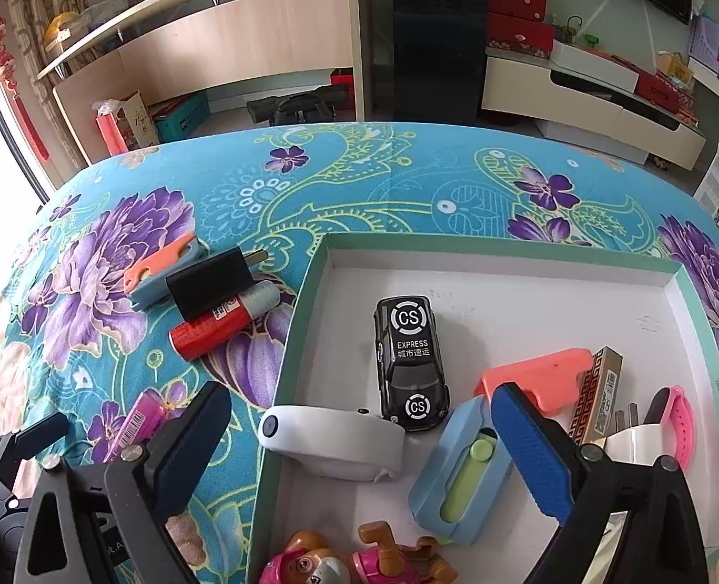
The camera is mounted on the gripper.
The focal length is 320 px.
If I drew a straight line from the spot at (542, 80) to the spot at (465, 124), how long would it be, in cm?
Approximately 37.5 cm.
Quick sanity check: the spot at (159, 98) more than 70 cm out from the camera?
Yes
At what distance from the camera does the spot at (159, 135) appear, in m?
It's about 1.180 m away.
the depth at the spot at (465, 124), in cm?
Maybe 107.8 cm.
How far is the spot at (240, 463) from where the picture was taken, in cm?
That's 14.6 cm.
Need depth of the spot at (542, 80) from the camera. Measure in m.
Its depth is about 0.874 m.
